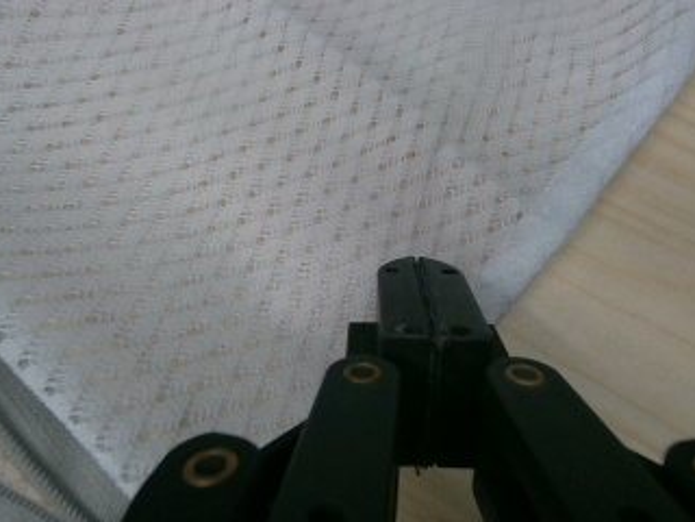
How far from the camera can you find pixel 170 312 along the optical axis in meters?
0.134

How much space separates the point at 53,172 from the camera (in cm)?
16.7

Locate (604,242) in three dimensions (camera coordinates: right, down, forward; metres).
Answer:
(0.084, -0.006, 0.150)

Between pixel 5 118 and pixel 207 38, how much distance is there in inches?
3.15

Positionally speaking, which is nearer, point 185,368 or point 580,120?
point 185,368

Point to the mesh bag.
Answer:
(179,164)

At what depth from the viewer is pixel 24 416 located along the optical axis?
0.116 meters

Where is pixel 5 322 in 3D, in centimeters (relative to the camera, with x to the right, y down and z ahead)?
(-9.2, 1.7, 13.0)

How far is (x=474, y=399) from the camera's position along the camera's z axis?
77mm

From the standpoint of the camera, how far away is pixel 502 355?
81 mm

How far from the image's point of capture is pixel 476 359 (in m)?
0.076

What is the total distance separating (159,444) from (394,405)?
0.072 meters

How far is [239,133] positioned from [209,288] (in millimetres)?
63

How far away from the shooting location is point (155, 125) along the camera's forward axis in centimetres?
17.6

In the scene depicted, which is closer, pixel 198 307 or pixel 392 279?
pixel 392 279

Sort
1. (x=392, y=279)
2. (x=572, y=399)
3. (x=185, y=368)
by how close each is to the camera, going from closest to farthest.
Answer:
1. (x=572, y=399)
2. (x=392, y=279)
3. (x=185, y=368)

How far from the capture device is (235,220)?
0.153 meters
